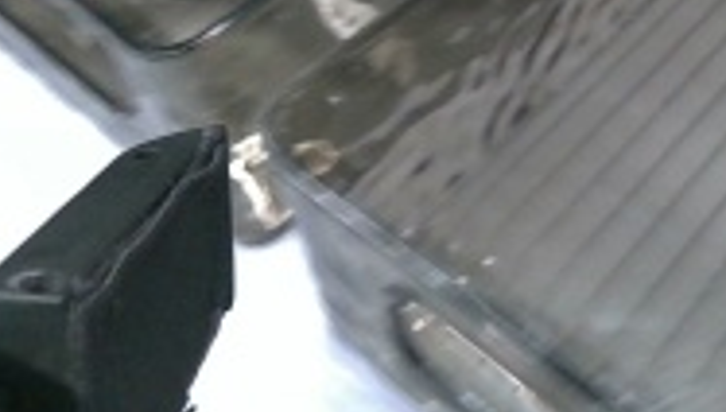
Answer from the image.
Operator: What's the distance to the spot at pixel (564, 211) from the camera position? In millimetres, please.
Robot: about 224 millimetres
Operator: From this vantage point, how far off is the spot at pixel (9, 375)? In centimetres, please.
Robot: about 6.8 centimetres
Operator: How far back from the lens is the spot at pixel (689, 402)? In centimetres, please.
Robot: about 19.2 centimetres
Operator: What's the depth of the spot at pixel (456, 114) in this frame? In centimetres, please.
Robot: about 21.2 centimetres
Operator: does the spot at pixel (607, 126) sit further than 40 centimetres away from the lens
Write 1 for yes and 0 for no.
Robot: 0
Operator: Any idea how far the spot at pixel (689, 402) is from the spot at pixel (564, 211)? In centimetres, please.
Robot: about 5.7 centimetres
